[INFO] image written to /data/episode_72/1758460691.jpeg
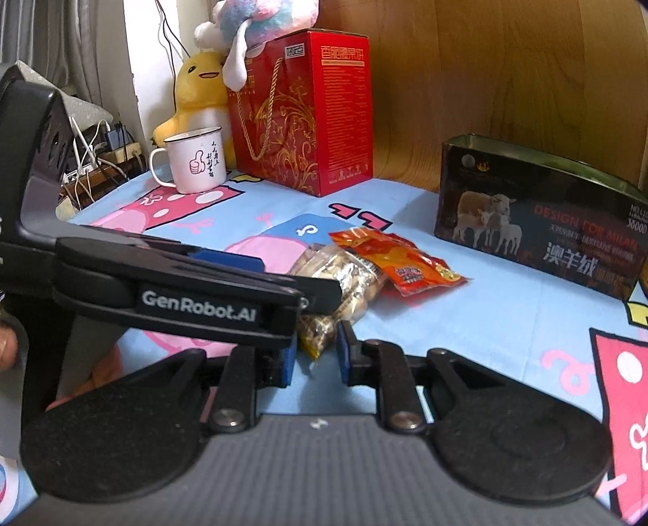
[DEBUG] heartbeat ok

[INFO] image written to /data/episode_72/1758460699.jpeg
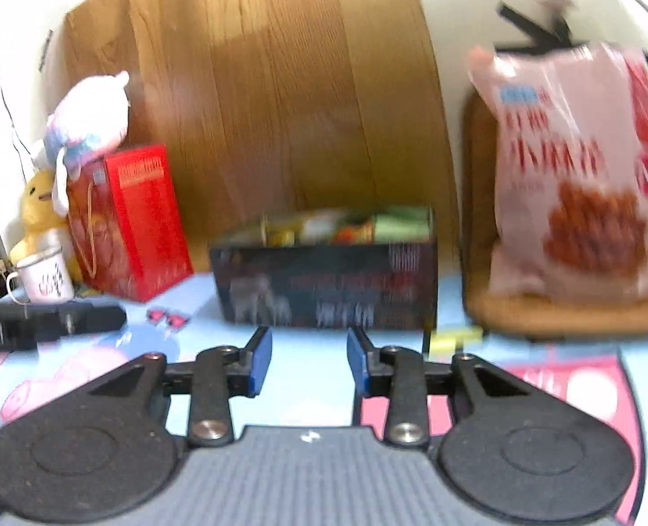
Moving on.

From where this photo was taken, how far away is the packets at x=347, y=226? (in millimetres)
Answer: It's 368 mm away.
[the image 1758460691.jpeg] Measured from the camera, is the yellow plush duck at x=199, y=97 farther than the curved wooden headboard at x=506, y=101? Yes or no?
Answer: yes
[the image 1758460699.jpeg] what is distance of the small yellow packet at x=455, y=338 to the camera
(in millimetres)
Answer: Depth: 249 mm.
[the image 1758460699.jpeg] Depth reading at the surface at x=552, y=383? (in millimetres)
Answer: Depth: 173 mm.
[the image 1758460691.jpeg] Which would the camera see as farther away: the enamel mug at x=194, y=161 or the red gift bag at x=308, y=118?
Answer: The enamel mug, it's more distant.
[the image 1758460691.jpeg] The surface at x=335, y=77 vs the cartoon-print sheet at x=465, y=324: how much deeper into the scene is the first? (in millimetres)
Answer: The surface at x=335, y=77 sits 129 mm further back.
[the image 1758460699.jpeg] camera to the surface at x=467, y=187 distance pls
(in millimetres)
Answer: Approximately 343 mm.
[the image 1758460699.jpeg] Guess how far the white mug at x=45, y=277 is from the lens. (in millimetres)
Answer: I'd say 372 mm.
